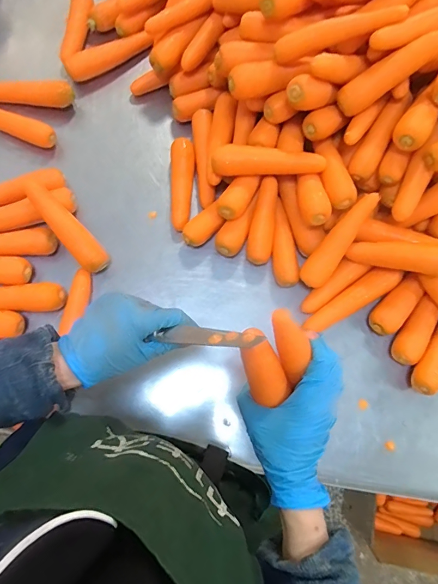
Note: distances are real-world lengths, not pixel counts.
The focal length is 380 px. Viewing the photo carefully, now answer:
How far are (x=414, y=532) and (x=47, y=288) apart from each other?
1.433 metres

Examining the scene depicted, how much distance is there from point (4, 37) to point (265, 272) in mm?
763

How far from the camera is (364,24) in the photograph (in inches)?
21.19

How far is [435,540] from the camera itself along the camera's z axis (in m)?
1.321

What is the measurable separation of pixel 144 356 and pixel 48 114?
0.588 meters

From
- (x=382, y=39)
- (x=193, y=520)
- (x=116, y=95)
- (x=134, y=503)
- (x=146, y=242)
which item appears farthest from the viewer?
(x=116, y=95)

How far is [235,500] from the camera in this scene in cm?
47.4

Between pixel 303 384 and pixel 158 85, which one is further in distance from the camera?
pixel 158 85

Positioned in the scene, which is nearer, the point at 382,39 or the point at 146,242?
the point at 382,39

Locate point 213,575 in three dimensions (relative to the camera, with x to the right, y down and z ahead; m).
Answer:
(-0.003, 0.179, 0.242)

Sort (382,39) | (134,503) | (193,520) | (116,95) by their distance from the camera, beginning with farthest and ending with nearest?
(116,95)
(382,39)
(193,520)
(134,503)

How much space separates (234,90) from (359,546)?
1.495 meters

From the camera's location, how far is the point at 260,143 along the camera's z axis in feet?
1.981

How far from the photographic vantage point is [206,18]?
70.6cm

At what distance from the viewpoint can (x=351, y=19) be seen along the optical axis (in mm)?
535

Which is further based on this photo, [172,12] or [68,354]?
[172,12]

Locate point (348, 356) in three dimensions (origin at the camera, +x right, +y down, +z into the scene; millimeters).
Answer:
(210, 104, 617)

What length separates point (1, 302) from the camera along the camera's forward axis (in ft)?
1.929

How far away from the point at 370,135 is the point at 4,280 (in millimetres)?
617

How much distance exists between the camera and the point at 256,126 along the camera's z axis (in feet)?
2.072

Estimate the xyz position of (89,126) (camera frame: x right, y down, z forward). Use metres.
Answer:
(-0.247, -0.317, 0.732)

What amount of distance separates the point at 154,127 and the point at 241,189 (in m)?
0.251

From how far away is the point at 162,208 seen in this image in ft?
2.217
